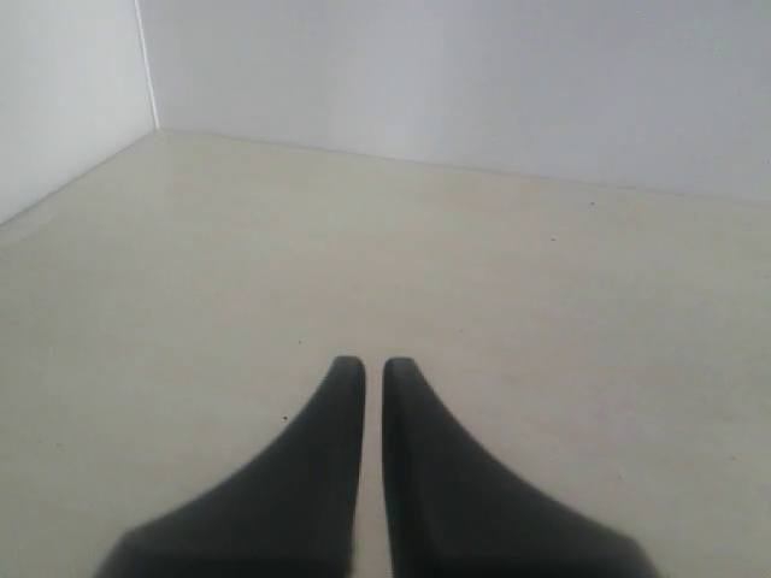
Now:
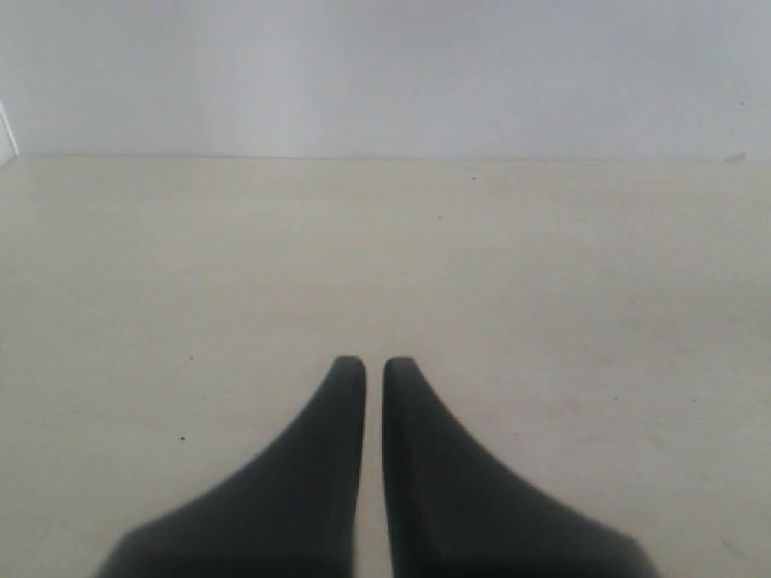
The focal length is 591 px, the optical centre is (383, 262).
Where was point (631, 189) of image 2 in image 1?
[763, 237]
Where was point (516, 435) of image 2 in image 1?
[616, 476]
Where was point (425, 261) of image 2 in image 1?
[532, 282]
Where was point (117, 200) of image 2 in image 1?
[240, 181]
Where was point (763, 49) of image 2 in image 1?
out of view
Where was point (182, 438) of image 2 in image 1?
[283, 417]
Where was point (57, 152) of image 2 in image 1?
[191, 129]
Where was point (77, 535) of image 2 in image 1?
[182, 491]
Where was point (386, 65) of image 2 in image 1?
[515, 79]
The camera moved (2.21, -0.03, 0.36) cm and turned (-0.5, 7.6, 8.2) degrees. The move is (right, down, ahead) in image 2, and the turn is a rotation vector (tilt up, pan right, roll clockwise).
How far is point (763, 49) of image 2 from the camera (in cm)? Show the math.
Match in image 1: out of view, so can't triangulate
Depth by eye: about 58.2 cm
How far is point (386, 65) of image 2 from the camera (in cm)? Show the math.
Match in image 1: (515, 79)
Lens distortion: small
Without the rotation = (515, 79) rotated by (0.5, -7.6, -8.2) degrees = (408, 65)
Parallax in x = 408 - 386 = 22 px
Pixels from centre = 408 - 383 = 25 px
Depth = (focal length * move right - pixels from centre * move ahead) / parallax = (591 * 2.21 - 25 * 0.36) / 22 = (1306.11 - 9) / 22 = 1297.11 / 22 = 59.0 cm
